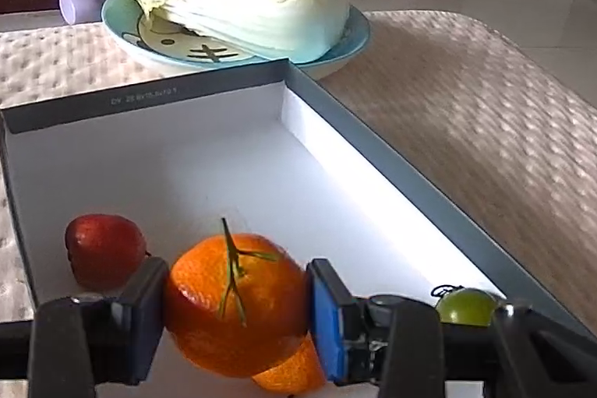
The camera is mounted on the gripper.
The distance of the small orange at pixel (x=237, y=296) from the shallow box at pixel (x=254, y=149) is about 21.2 cm.
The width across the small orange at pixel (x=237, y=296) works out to 3.5 cm.
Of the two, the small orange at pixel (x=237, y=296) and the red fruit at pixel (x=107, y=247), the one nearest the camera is the small orange.
